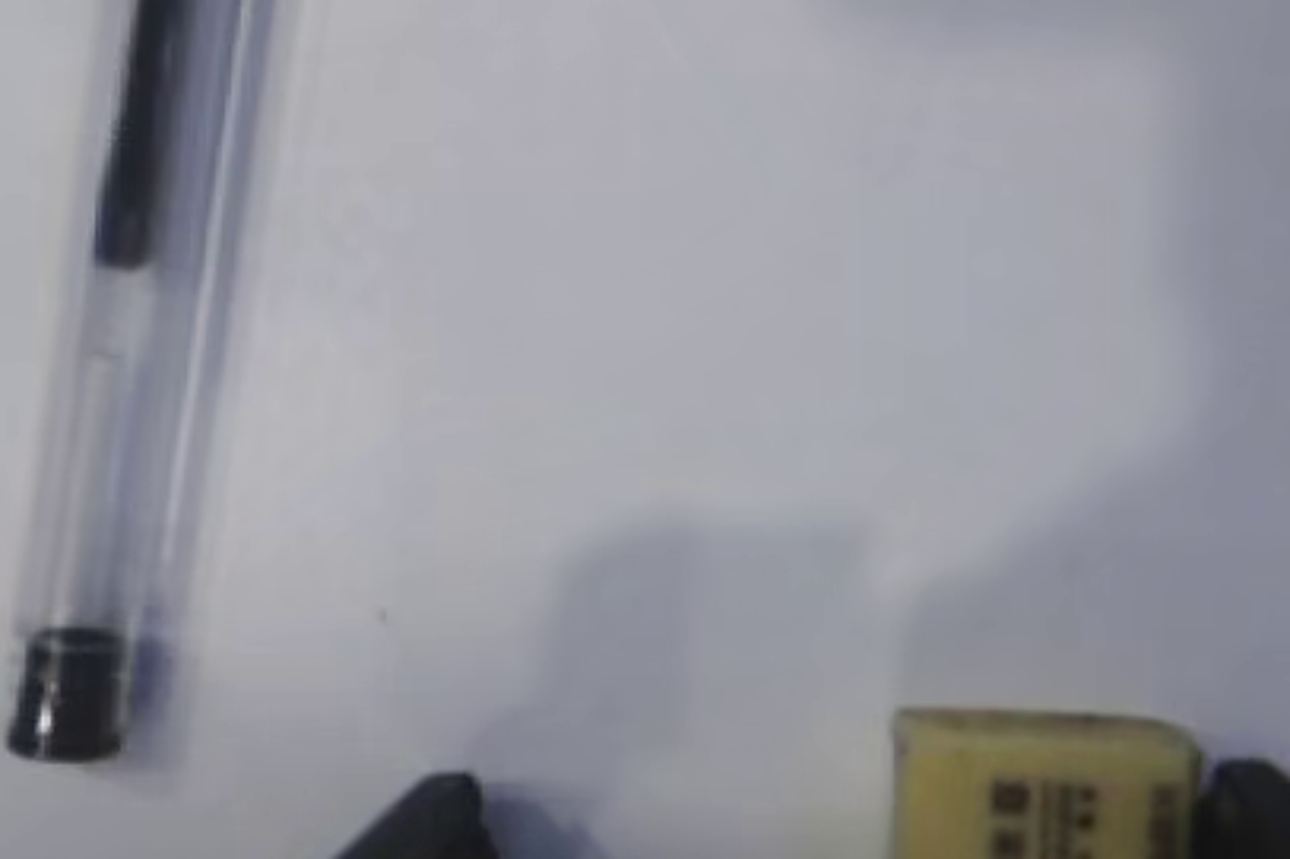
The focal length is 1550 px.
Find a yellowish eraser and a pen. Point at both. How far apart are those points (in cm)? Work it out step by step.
Yellowish eraser: at (1044, 825), depth ≈ 11.3 cm
Pen: at (128, 388), depth ≈ 12.5 cm
Gap across the image ≈ 7.9 cm
Depth gap = 12.5 − 11.3 = 1.2 cm
Distance = √(gap across the image² + depth gap²) = √(7.9² + 1.2²) = 8.0 cm
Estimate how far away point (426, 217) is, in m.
0.124
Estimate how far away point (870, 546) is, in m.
0.125
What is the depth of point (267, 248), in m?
0.124
